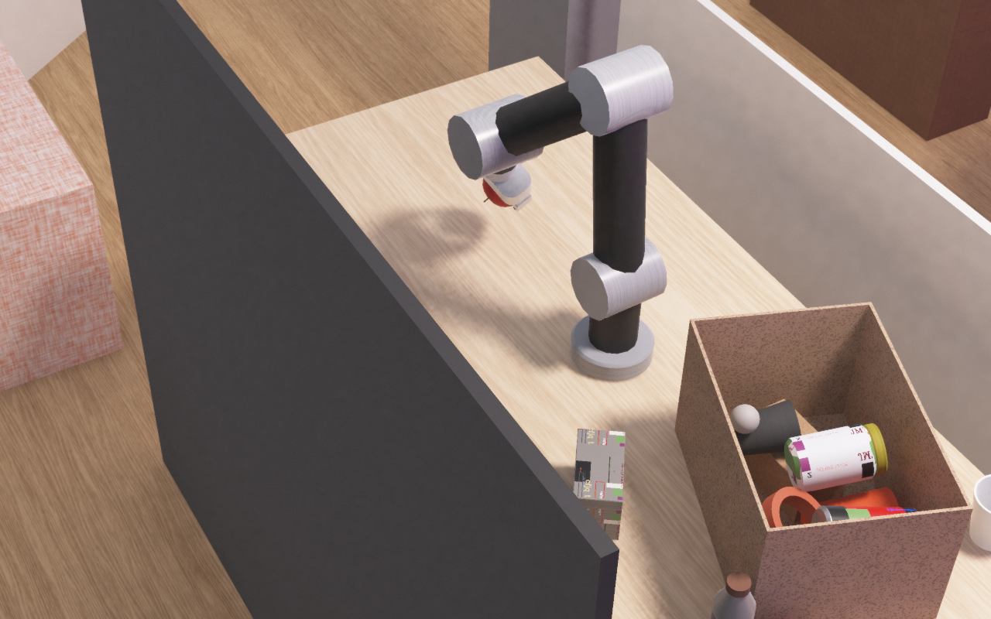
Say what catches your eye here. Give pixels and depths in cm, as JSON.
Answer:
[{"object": "ball", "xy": [745, 418], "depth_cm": 213.4}]

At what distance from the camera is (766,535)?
191.9 centimetres

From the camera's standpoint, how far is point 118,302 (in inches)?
140.49

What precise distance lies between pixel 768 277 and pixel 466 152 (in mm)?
599

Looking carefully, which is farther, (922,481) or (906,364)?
(906,364)

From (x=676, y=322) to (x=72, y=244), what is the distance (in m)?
1.345

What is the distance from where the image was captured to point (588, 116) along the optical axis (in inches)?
84.75

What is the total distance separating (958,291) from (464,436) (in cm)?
116.5

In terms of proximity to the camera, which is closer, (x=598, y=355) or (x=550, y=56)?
(x=598, y=355)

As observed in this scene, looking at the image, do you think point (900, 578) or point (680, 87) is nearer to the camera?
point (900, 578)

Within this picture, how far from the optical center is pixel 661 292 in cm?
235.2

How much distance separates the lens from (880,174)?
8.445 ft

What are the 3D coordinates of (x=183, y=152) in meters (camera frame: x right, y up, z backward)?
(-0.439, 0.221, -2.250)

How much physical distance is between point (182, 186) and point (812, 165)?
107.9 cm

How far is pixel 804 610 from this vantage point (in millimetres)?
2034

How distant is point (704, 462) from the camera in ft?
7.149

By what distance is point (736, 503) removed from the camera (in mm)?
2037

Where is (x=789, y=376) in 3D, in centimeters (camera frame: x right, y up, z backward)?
(42.2, -9.6, -229.2)
